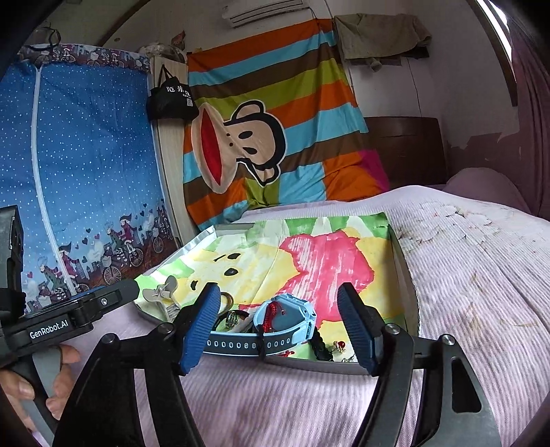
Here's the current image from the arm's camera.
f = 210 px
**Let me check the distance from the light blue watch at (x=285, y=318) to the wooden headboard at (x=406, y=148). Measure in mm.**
approximately 1566 millimetres

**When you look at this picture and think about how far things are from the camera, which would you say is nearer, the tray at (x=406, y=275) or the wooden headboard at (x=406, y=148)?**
the tray

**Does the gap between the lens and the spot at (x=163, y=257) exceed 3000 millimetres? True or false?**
false

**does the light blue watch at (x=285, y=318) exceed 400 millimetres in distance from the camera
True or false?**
false

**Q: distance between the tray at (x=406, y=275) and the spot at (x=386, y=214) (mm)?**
approximately 179 millimetres

